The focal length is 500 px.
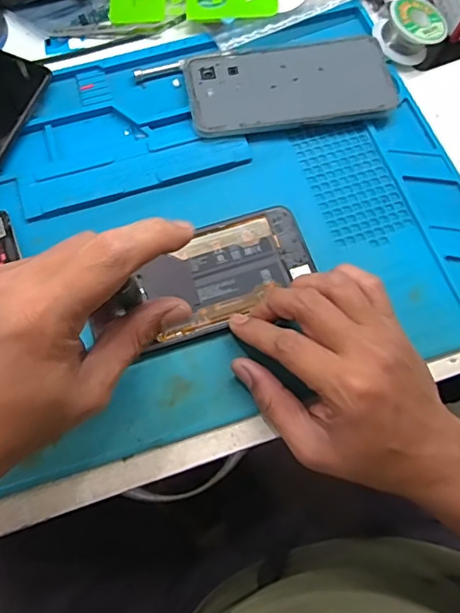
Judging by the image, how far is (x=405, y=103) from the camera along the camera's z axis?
0.429m

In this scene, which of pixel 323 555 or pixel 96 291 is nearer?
pixel 96 291

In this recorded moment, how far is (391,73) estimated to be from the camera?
0.429 m

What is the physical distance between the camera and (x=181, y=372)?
360 millimetres

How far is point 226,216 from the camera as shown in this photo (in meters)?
0.391

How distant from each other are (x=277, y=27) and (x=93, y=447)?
0.373 m

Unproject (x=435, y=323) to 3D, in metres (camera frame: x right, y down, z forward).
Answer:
(0.147, 0.008, 0.389)

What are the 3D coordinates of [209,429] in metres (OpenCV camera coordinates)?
(-0.017, 0.081, 0.360)

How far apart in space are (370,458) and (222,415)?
9.6cm

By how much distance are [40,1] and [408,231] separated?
0.393 metres

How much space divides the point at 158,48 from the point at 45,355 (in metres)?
0.325

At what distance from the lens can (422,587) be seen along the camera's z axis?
17.72 inches

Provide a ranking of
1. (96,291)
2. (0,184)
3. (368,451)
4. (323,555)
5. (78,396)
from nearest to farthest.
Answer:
(96,291) → (78,396) → (368,451) → (0,184) → (323,555)

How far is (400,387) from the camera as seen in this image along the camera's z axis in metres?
0.314

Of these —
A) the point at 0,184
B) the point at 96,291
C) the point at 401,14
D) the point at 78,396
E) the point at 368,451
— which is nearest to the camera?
the point at 96,291

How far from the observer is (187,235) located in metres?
0.243

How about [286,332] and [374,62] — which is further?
[374,62]

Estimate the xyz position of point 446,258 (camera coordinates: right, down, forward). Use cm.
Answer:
(16.2, -4.0, 39.8)

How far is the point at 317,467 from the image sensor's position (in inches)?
13.02

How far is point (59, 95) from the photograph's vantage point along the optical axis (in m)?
0.395

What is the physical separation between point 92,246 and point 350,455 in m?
0.202

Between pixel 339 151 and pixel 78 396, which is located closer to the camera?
pixel 78 396

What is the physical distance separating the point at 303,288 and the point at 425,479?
0.130 metres
